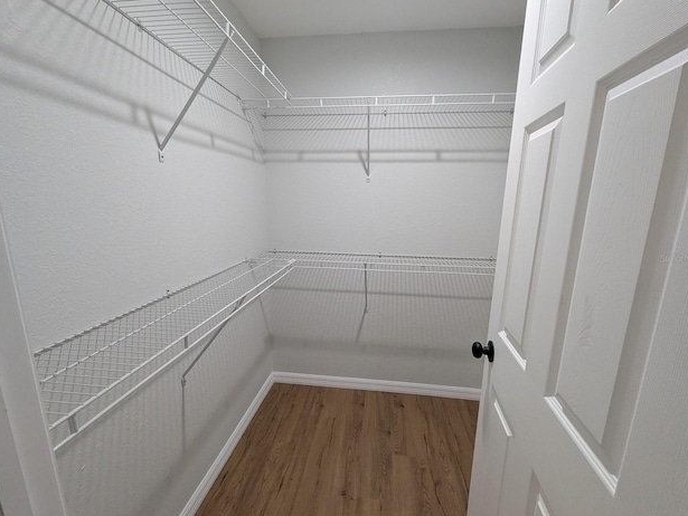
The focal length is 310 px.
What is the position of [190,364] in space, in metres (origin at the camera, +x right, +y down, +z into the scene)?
(-0.68, 0.47, 1.35)

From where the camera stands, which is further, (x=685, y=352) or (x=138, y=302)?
(x=138, y=302)

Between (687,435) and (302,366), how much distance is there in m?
2.32

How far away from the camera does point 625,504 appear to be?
1.37ft

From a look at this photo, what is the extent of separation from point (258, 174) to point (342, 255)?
0.80 meters

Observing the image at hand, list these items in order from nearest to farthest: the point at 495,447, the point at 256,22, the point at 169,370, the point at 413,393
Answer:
the point at 495,447
the point at 169,370
the point at 256,22
the point at 413,393

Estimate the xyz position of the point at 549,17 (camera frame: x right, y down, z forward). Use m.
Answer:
(0.49, -0.58, 0.73)

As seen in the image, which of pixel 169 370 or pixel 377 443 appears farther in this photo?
pixel 377 443

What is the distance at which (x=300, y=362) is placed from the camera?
2436mm

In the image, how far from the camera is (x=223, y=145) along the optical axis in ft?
5.27

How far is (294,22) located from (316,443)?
8.28ft

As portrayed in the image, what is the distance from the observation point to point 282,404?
2.21 m

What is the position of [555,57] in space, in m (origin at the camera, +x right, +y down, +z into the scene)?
(0.49, -0.46, 0.71)

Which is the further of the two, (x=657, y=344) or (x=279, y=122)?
(x=279, y=122)

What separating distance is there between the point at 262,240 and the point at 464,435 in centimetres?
184

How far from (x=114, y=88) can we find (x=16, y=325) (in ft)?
2.97

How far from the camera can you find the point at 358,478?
5.36 feet

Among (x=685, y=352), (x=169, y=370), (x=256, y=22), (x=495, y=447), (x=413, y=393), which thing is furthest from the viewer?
(x=413, y=393)

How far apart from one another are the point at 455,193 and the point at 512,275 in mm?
1246

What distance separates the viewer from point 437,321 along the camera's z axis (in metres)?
2.21

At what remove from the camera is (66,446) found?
0.82 meters

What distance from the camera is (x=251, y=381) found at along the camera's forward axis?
2.08 metres

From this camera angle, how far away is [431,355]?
227 cm
